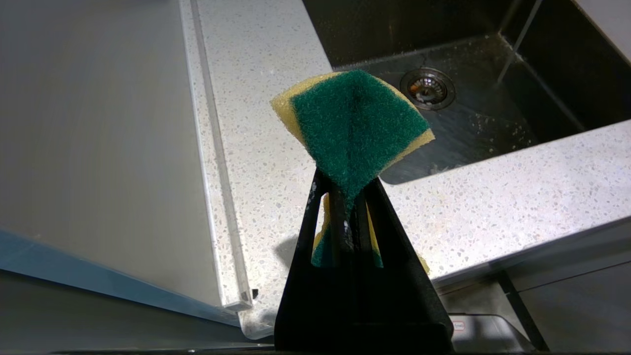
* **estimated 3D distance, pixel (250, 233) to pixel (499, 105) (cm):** 58.7
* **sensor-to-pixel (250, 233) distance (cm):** 29.8
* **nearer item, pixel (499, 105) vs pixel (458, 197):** pixel (458, 197)
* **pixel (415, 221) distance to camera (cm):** 29.8
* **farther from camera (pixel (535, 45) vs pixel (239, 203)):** pixel (535, 45)
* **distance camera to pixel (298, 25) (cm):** 44.3
